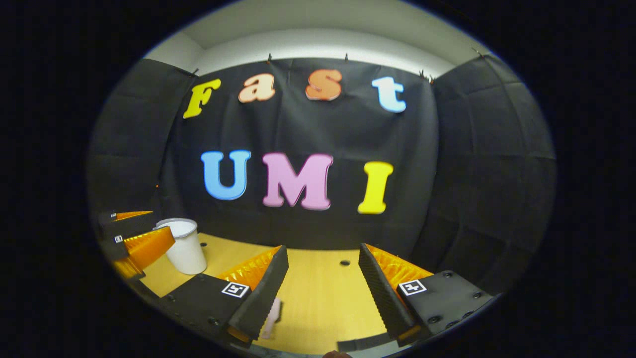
distance from camera to the point at (414, 234) (centimetres): 67.6
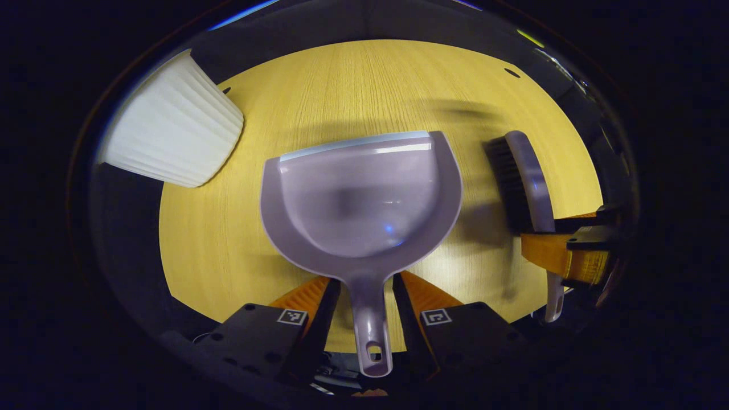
distance from camera to the point at (388, 83) (centimetres): 18.8
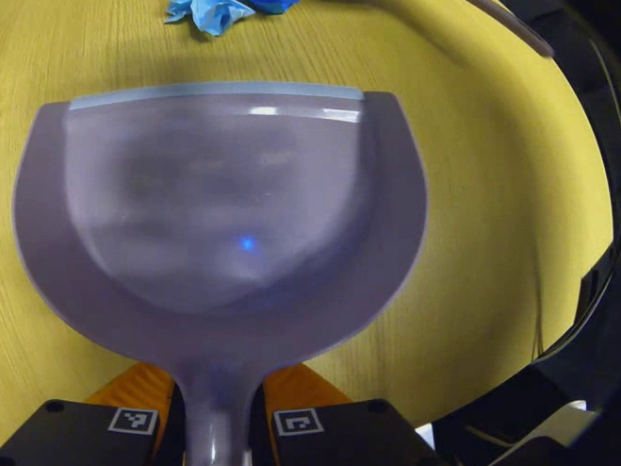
distance from camera to the pale purple dustpan at (218, 203) (centimetres): 15.5
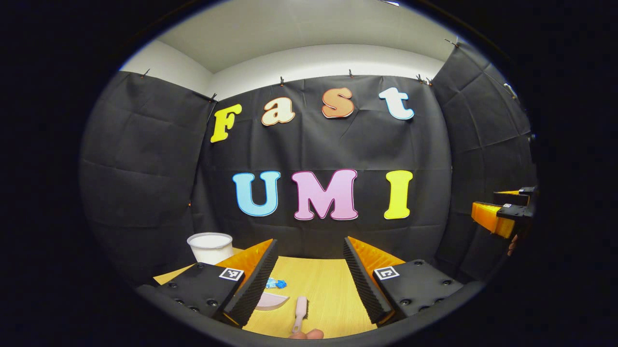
distance from camera to the point at (348, 190) (centimetres): 85.6
